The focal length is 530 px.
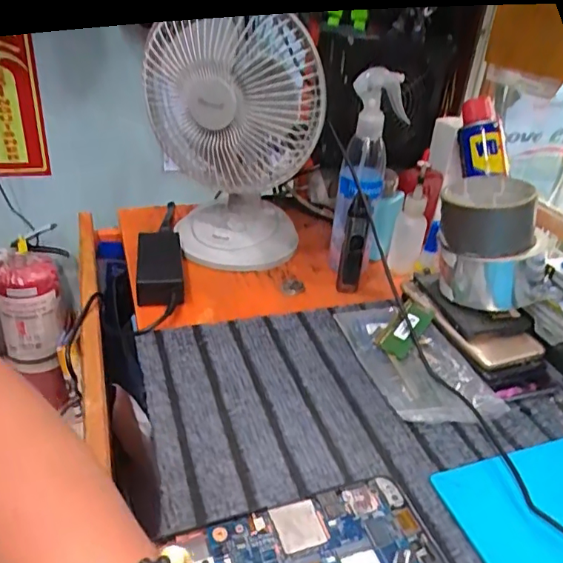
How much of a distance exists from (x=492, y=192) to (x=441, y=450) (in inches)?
10.22

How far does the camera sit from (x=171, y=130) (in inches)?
25.65

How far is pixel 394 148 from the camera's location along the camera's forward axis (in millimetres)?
723

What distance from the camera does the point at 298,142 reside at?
577 mm

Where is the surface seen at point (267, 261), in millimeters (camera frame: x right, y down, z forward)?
(-17, -24, 643)

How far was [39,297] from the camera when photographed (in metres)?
1.361

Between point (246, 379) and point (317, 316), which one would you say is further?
point (317, 316)

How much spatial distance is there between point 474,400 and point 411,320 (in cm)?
9.5

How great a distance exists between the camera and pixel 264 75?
1.766ft

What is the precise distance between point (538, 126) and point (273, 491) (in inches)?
68.49

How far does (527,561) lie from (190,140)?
53.3 cm

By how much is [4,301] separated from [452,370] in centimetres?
125.0

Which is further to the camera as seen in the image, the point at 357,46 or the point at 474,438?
the point at 357,46

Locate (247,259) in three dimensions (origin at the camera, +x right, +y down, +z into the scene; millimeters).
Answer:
(-40, -26, 638)

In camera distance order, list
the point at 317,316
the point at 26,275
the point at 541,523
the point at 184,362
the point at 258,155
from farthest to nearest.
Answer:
1. the point at 26,275
2. the point at 258,155
3. the point at 317,316
4. the point at 184,362
5. the point at 541,523

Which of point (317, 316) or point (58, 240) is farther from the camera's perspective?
point (58, 240)

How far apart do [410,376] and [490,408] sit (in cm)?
6.9

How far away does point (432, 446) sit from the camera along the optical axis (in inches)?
16.20

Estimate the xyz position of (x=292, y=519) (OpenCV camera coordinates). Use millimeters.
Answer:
(7, 145, 325)

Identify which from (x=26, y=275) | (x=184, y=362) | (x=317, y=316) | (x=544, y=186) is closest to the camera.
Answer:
(x=184, y=362)

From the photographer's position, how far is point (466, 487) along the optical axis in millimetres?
374

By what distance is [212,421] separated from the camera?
41.6 cm

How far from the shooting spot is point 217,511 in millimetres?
348
